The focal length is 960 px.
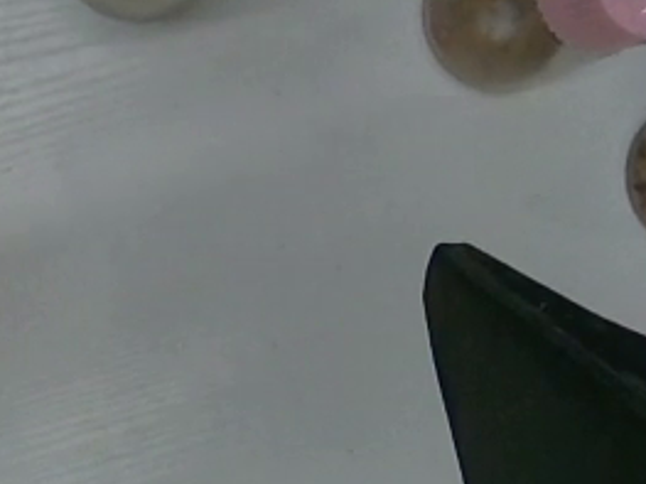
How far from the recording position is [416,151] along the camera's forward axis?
40.2cm

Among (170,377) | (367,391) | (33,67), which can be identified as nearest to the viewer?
(33,67)

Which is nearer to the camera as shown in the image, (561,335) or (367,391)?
(561,335)

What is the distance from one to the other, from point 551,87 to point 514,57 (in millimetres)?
51

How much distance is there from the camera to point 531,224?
421 mm

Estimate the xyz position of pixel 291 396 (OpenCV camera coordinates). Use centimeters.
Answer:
(-1.4, 6.1, 39.2)

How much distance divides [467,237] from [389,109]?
0.063m

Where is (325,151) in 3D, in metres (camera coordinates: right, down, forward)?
(0.000, -0.037, 0.389)

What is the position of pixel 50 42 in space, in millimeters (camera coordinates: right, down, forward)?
(-103, -75, 351)

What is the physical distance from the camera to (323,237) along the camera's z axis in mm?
391

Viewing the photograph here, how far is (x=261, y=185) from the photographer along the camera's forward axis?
382mm

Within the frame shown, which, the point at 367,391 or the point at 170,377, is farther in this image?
the point at 367,391

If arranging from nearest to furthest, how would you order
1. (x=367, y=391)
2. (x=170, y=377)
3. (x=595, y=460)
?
(x=595, y=460) < (x=170, y=377) < (x=367, y=391)

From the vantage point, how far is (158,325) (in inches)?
14.65

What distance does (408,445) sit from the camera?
16.12 inches

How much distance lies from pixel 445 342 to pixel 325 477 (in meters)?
0.266

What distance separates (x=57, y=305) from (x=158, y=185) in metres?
0.060

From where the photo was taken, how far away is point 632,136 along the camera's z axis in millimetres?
434

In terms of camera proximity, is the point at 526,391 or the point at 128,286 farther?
the point at 128,286

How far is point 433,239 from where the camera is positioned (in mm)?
407

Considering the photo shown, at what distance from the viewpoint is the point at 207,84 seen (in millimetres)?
371

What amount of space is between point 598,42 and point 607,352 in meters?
0.243

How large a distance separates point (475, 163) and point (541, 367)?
31.0 centimetres
